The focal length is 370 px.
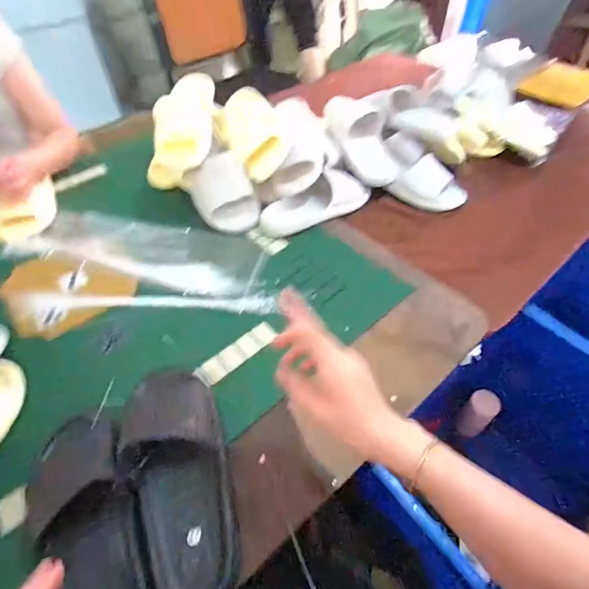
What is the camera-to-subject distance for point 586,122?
0.849m

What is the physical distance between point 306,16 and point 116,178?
4.817 feet

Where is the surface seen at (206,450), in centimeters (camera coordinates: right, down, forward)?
(-10.2, 18.2, 43.0)

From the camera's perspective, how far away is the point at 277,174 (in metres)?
0.743

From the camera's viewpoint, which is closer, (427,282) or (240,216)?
(427,282)

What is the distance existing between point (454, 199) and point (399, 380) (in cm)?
46.7

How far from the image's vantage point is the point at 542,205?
36.88 inches

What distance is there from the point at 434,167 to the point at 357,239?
0.271m

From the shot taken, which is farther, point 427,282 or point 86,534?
point 427,282

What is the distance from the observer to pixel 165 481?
40.8cm

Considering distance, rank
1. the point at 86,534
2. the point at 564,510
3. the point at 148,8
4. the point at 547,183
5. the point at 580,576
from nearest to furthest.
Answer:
the point at 580,576 → the point at 86,534 → the point at 564,510 → the point at 547,183 → the point at 148,8

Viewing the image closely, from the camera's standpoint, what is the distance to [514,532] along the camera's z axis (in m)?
0.318

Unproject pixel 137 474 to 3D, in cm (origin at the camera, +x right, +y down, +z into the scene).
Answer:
(-17.3, 19.9, 40.6)

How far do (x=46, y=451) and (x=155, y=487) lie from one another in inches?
6.86

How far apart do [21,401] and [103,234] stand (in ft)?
1.188

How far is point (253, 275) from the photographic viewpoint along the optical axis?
65.8 cm

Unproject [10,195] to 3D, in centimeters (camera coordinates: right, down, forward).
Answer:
(-61.3, -21.4, 79.4)

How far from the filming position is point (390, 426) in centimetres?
33.0

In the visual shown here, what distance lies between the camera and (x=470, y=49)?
1772 millimetres

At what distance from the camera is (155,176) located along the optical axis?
854 millimetres

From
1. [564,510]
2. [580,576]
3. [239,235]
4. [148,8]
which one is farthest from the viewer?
[148,8]

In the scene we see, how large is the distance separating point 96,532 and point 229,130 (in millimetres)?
718
